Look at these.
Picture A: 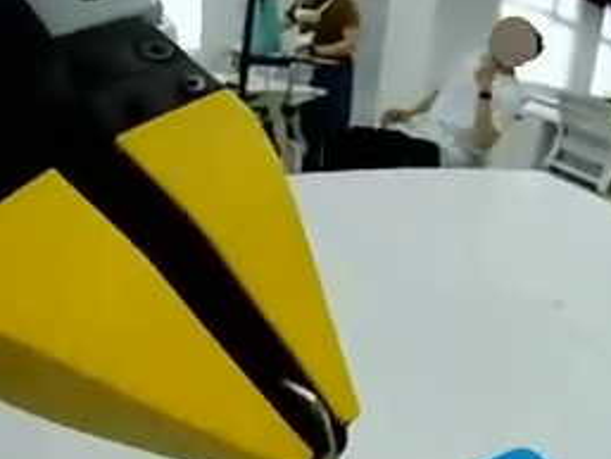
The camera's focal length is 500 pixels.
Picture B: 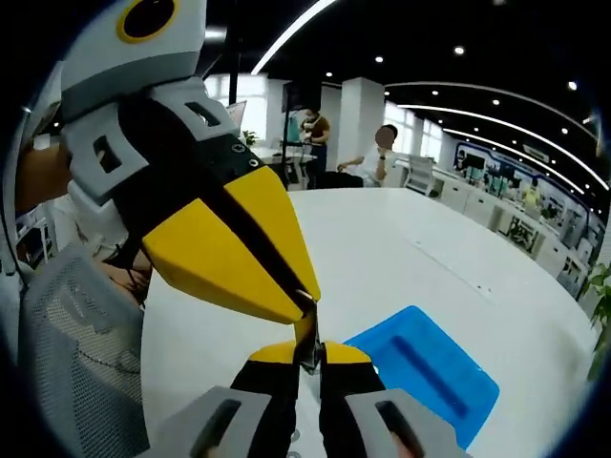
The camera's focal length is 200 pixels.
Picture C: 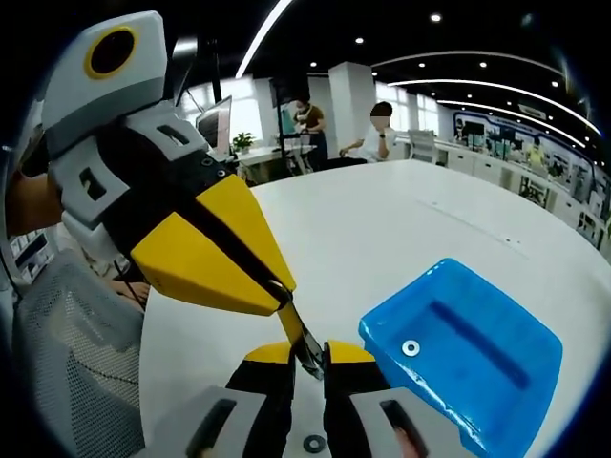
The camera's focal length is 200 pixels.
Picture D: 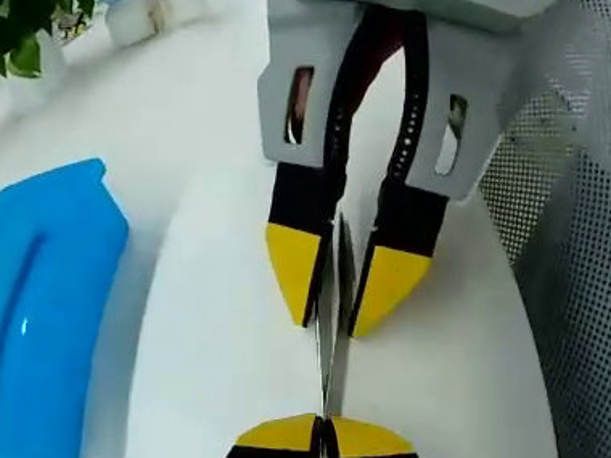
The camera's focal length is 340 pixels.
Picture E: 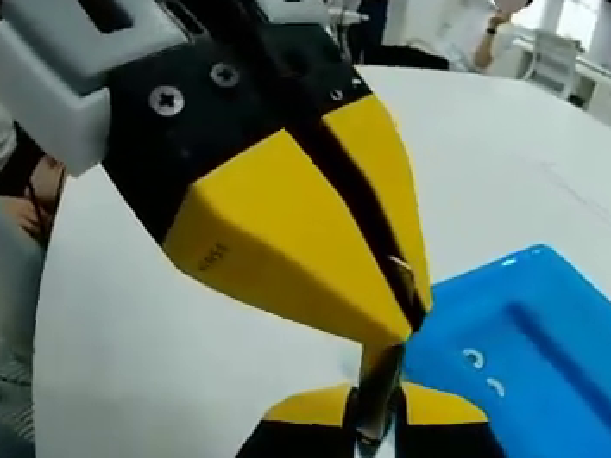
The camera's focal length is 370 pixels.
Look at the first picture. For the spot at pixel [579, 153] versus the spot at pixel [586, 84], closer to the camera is the spot at pixel [579, 153].
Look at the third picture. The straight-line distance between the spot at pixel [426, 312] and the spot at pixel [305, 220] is 0.28 m.
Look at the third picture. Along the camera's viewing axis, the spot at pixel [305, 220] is 0.39 m out.
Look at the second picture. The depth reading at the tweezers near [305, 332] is 0.08 m.
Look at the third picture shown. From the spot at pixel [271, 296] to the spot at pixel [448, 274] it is 0.17 m.
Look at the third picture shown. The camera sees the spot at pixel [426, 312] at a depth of 0.17 m.
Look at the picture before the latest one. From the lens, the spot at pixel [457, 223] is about 0.17 m away.
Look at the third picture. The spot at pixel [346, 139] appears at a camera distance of 3.43 m.
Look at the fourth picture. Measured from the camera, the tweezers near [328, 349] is 0.14 m away.
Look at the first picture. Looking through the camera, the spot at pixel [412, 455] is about 0.28 m away.
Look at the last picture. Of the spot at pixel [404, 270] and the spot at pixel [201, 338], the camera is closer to the spot at pixel [404, 270].
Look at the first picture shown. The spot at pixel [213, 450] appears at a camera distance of 0.05 m.
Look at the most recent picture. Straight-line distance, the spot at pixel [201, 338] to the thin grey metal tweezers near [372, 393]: 0.15 m.
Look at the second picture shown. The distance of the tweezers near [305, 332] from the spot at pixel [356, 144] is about 3.84 m.
